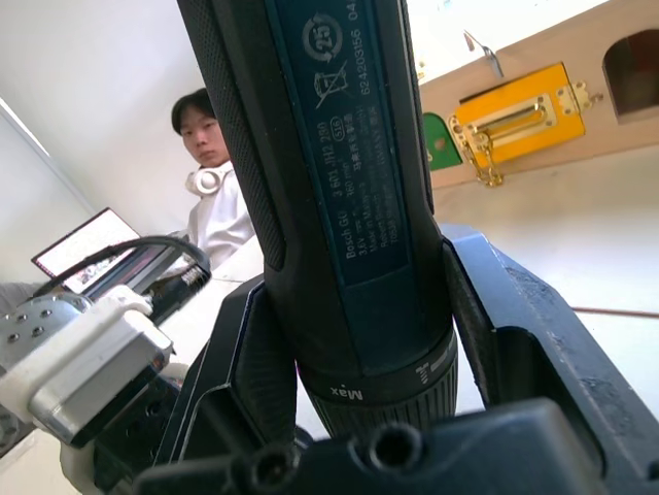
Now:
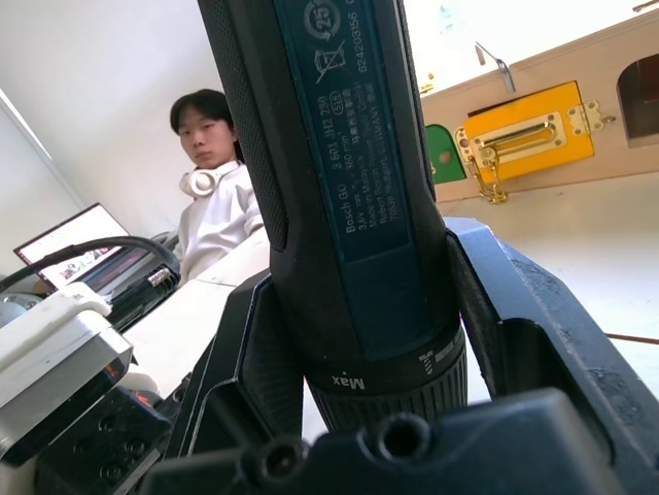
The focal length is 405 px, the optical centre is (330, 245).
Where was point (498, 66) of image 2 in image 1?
[485, 53]
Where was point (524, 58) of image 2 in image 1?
[510, 44]
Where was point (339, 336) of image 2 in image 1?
moved
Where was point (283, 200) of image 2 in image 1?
moved
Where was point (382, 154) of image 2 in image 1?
moved
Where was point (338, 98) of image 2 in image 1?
moved
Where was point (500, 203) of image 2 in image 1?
[497, 186]
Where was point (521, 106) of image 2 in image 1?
[510, 90]
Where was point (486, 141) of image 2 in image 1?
[479, 127]
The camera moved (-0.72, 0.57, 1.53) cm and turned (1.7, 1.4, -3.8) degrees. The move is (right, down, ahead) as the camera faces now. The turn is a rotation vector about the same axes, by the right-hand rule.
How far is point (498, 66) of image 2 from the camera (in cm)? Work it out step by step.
Match in image 1: (485, 53)
Lens distortion: small
Without the rotation = (485, 53) rotated by (-1.7, -1.4, 3.8) degrees = (484, 79)
Shift in x = 484 - 498 = -14 px
Pixels from centre = 484 - 330 = 154 px
Depth = (focal length * move right - pixels from centre * move ahead) / shift = (405 * (-0.72) - 154 * 1.53) / (-14) = (-291.6 - 235.62) / (-14) = -527.22 / (-14) = 37.7 cm
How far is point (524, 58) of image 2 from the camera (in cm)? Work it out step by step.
Match in image 1: (510, 44)
Lens distortion: small
Without the rotation = (510, 44) rotated by (-1.7, -1.4, 3.8) degrees = (508, 72)
Shift in x = 508 - 524 = -16 px
Pixels from centre = 508 - 330 = 178 px
Depth = (focal length * move right - pixels from centre * move ahead) / shift = (405 * (-0.72) - 178 * 1.53) / (-16) = (-291.6 - 272.34) / (-16) = -563.94 / (-16) = 35.2 cm
